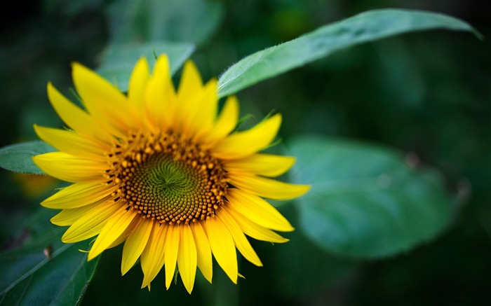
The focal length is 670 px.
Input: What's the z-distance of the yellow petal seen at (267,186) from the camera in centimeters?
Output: 33.8
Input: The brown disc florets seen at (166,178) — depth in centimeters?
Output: 38.1
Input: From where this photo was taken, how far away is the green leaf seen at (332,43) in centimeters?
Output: 33.2
